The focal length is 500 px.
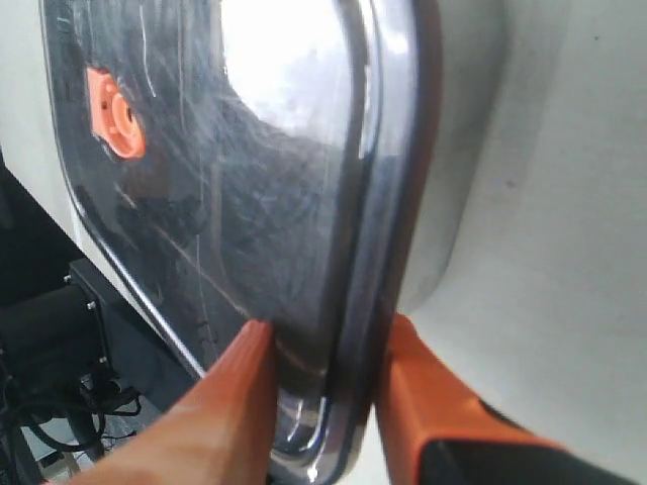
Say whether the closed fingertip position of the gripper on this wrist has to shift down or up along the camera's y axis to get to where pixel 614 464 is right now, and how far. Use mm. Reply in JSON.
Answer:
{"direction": "down", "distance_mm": 38}

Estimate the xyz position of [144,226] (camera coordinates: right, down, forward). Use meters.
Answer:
(-0.065, 0.002, 0.183)

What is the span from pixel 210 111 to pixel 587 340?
0.123 metres

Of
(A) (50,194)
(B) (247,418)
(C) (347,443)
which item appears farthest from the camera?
(A) (50,194)

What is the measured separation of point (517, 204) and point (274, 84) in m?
0.088

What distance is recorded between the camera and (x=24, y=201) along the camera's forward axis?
1.031 metres

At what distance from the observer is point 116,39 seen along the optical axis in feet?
0.523

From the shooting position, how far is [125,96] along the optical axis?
0.167 meters

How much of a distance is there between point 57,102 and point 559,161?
0.210 m

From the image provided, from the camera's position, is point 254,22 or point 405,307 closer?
point 254,22

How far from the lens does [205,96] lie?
124 millimetres

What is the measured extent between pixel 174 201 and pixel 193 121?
0.109 ft

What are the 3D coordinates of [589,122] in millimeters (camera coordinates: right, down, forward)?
(69, -26, 130)

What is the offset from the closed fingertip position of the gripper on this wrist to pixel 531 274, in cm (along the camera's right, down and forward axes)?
(6.2, -1.8, 3.3)

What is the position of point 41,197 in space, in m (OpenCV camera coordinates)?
(-0.378, -0.032, 0.679)

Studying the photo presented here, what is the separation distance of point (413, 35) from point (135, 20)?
105mm

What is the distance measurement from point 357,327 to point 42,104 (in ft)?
1.867

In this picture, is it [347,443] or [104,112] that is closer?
[347,443]

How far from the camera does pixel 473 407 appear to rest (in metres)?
0.077

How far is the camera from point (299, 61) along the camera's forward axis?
92 millimetres

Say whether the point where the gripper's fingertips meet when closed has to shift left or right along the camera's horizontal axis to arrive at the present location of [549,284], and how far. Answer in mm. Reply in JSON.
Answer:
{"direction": "right", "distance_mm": 66}

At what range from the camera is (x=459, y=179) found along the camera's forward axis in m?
0.155

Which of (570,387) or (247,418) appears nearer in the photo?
(247,418)

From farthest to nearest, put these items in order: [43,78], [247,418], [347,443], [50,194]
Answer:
1. [50,194]
2. [43,78]
3. [347,443]
4. [247,418]

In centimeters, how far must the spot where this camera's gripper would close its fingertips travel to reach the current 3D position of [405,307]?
7.8

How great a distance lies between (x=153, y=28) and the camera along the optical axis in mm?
138

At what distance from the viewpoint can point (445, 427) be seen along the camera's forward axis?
72mm
